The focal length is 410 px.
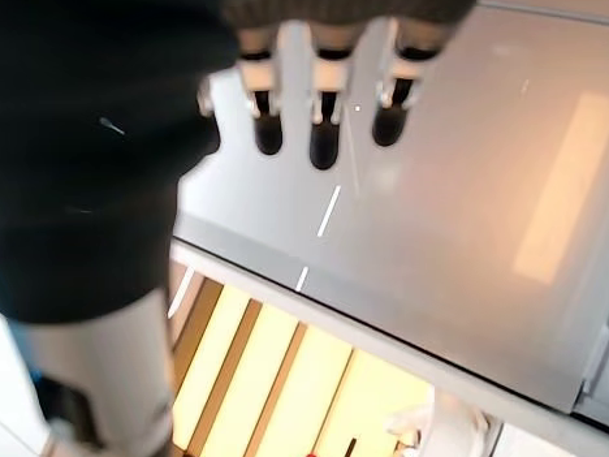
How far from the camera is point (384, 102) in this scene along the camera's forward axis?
0.16 metres

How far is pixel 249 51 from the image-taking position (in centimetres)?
13.0

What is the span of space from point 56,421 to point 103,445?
1.1 centimetres

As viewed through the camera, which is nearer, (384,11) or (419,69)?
(384,11)

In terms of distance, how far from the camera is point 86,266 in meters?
0.06

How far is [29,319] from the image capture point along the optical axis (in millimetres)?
60

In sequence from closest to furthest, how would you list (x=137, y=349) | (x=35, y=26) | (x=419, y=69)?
(x=35, y=26), (x=137, y=349), (x=419, y=69)

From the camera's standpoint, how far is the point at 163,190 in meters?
0.06

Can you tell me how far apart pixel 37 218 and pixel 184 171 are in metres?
0.02

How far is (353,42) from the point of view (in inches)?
5.57

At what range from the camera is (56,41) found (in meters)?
0.04

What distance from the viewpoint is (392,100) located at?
6.30 inches

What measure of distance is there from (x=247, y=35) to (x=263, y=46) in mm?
12

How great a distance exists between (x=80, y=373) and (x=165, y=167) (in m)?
0.04

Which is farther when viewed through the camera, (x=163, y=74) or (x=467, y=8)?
(x=467, y=8)

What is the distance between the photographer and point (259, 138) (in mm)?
184

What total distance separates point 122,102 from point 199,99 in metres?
0.01

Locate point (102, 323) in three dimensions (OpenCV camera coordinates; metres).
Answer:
(-0.033, 0.016, 0.064)

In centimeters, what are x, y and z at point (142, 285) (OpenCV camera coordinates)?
(-2.7, 1.0, 6.6)

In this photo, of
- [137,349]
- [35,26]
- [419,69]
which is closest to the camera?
[35,26]

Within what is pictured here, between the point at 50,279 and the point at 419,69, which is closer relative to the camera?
the point at 50,279

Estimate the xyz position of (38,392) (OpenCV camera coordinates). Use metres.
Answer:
(-0.049, 0.030, 0.070)

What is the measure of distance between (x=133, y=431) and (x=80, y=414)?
0.47 inches
